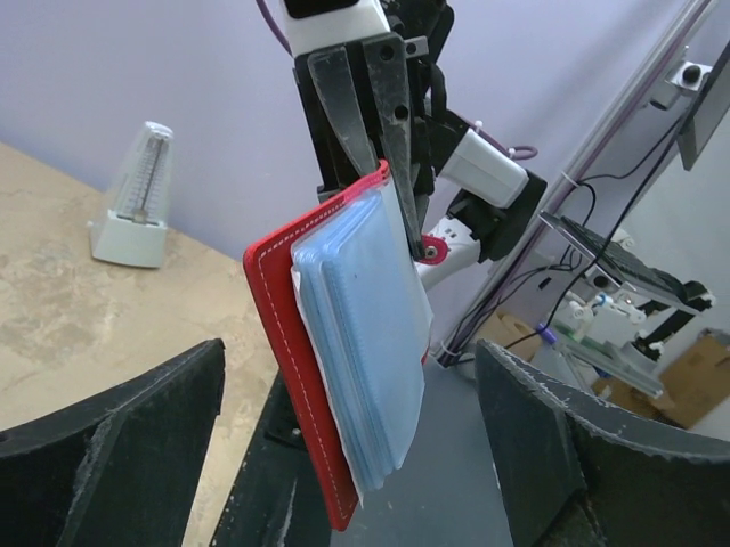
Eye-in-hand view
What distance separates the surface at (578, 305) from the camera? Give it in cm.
135.7

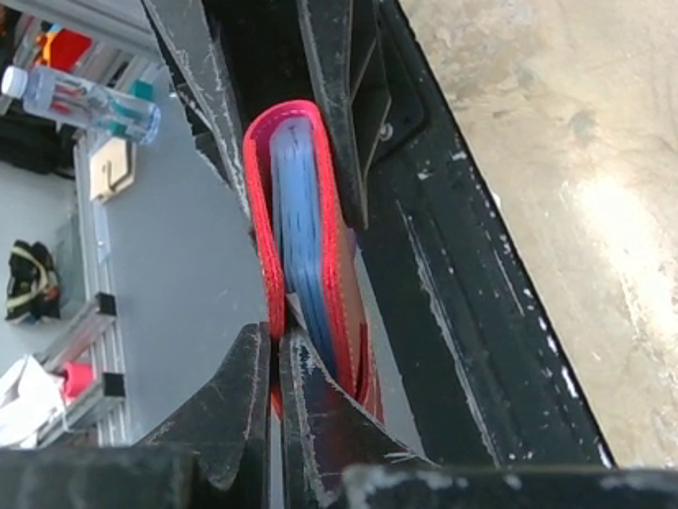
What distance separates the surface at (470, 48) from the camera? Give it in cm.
46.6

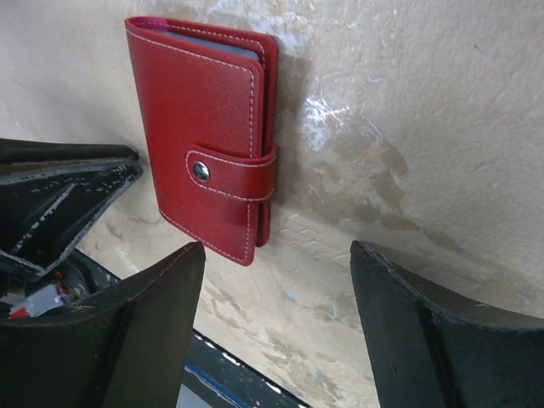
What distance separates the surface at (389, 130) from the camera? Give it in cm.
11.7

